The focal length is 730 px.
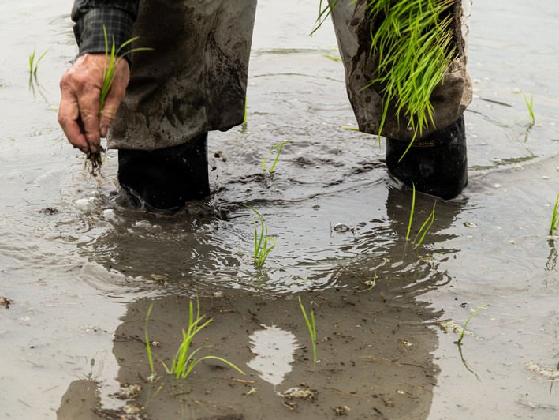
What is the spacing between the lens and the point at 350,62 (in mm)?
2935

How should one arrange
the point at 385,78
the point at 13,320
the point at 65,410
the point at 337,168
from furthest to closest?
the point at 337,168
the point at 385,78
the point at 13,320
the point at 65,410

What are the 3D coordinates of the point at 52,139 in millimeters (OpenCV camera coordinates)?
(-1113, -346, 3609)

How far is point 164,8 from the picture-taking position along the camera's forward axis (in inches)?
105

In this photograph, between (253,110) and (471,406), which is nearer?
(471,406)

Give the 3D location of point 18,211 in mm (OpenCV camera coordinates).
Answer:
(-1037, 5, 2928)

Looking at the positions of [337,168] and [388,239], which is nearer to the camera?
[388,239]

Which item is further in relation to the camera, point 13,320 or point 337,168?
point 337,168

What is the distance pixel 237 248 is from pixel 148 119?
24.3 inches

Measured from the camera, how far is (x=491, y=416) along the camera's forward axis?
197 centimetres

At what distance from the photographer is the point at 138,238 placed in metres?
2.81

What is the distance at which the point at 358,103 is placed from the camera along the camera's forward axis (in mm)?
3033

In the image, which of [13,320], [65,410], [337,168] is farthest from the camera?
[337,168]

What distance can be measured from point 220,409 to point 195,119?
1.33 meters

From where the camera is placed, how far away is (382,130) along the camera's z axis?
3083 millimetres

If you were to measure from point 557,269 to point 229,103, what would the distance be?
4.69 ft

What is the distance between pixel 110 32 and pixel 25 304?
35.5 inches

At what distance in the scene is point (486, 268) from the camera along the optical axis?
2.71 meters

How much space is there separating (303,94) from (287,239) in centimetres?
164

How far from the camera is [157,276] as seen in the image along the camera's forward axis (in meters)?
2.57

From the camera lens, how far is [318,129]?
383cm

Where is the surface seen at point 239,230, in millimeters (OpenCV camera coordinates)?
(-160, 83, 2921)

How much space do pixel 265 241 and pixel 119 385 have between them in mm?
817
